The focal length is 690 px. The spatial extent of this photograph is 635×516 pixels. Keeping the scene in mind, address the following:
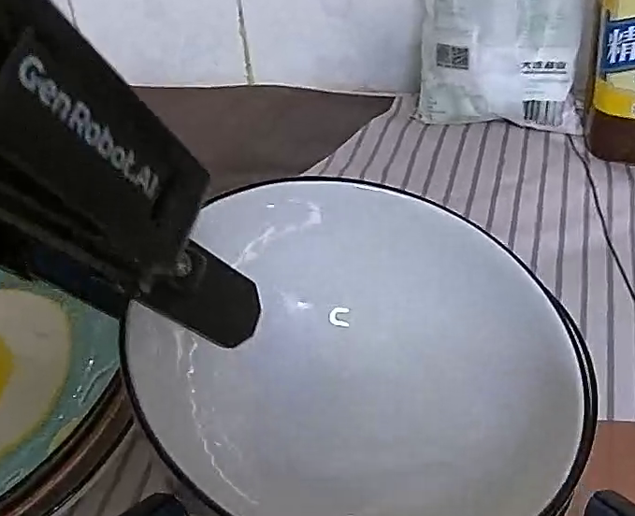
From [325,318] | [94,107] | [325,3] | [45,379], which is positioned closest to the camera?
[94,107]

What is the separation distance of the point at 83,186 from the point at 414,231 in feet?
0.349

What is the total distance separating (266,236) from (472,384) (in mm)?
68

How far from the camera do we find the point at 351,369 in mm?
185

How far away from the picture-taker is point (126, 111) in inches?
4.04

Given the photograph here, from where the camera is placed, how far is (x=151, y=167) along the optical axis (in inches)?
4.33

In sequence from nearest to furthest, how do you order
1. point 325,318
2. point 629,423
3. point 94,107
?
point 94,107, point 325,318, point 629,423

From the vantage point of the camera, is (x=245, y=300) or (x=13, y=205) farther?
(x=245, y=300)

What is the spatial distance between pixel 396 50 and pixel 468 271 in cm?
32.2

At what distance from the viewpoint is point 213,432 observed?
0.541 ft

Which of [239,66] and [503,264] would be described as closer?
[503,264]

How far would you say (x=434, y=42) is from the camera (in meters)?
0.405

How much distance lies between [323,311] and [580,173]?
0.815ft

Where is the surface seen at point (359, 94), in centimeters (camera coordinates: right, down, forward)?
(2.8, -11.6, 48.3)

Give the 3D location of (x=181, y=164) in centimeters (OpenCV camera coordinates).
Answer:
(-2.3, -1.6, 11.5)

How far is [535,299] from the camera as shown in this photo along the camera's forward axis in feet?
0.563

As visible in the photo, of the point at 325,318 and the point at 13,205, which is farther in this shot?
the point at 325,318

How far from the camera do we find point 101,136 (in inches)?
3.93

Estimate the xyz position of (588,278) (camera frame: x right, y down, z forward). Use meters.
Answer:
(0.130, 0.008, 0.317)

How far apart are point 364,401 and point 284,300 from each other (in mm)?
35

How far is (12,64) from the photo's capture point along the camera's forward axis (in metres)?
0.084

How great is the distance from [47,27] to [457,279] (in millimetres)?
128

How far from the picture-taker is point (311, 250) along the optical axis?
190 mm
